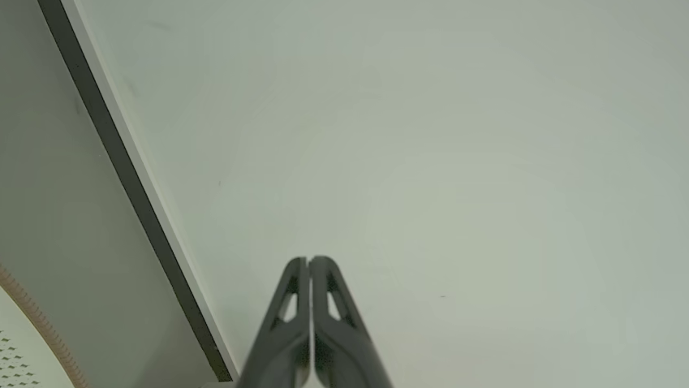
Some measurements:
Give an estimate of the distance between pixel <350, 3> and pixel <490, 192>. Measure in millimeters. 397
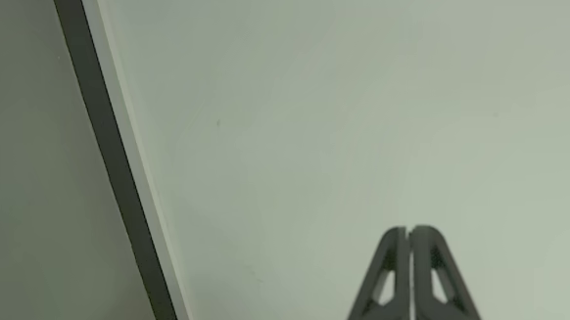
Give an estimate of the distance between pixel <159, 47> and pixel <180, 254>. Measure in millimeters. 365
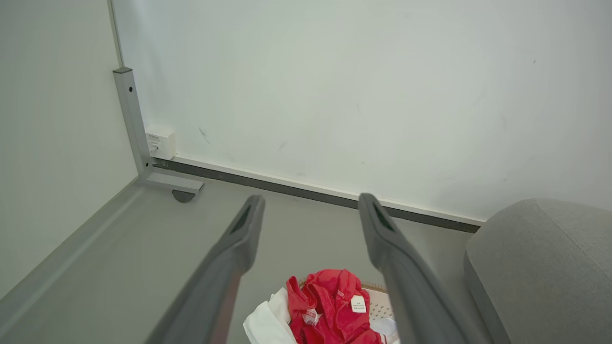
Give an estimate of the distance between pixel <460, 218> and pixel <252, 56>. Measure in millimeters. 906
